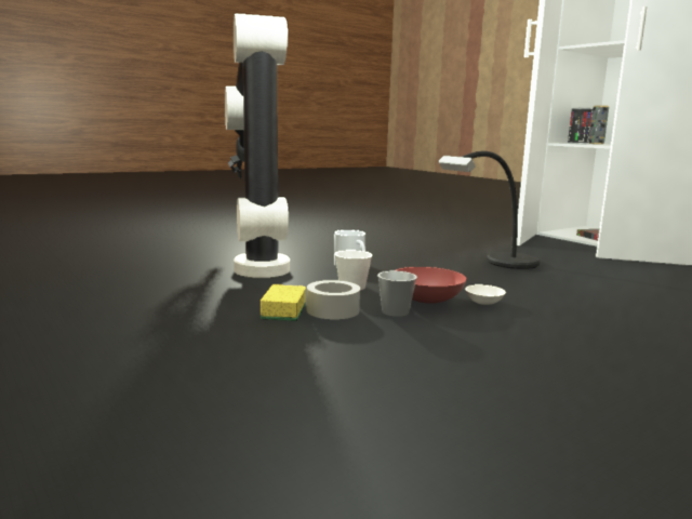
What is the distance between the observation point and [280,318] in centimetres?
107.4

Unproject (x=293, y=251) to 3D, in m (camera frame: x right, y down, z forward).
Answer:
(-0.153, -0.024, 1.659)

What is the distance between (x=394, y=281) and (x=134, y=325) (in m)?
0.482

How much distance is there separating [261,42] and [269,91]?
4.19 inches

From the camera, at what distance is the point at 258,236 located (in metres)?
1.359

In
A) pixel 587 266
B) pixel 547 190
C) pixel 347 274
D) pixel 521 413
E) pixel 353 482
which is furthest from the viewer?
pixel 547 190

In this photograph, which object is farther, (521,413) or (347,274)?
(347,274)

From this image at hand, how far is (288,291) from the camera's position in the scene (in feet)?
3.698

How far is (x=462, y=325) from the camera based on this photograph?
1.076 metres

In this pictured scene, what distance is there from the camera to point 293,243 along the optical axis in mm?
1764

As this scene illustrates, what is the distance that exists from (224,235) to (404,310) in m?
0.921

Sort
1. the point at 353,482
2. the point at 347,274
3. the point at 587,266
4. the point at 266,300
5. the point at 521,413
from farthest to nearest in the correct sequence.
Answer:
1. the point at 587,266
2. the point at 347,274
3. the point at 266,300
4. the point at 521,413
5. the point at 353,482

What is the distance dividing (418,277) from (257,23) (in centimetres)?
67.9

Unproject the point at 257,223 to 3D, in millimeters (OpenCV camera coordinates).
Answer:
(-207, -85, 1338)

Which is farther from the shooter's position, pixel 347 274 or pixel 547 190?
pixel 547 190

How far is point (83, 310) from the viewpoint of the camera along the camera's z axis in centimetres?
109.3

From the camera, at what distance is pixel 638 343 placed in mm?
1016

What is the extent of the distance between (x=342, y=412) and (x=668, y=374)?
52.9 centimetres

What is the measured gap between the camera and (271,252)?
4.530 ft

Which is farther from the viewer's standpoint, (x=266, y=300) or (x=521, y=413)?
(x=266, y=300)

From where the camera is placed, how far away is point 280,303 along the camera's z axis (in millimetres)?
1067

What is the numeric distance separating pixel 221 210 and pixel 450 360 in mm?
1663

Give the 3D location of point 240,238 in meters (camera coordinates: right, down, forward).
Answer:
(-0.250, -0.050, 1.354)
